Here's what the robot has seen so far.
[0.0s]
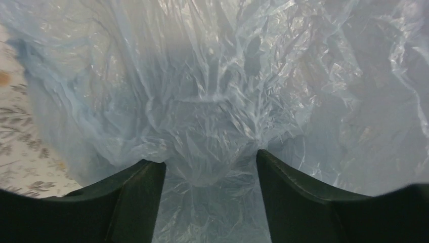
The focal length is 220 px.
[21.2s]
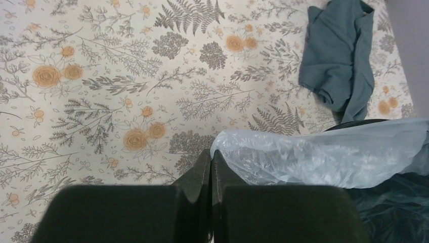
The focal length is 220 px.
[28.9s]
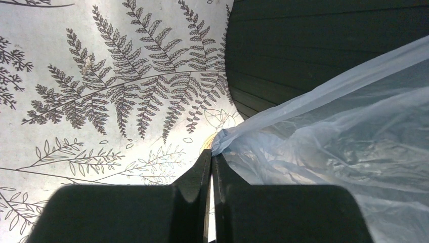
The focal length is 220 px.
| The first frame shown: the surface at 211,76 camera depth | 14.9 cm |
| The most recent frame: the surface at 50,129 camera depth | 12.0 cm |
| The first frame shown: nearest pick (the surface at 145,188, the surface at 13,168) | The surface at 145,188 |
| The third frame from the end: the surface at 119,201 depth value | 7.6 cm |
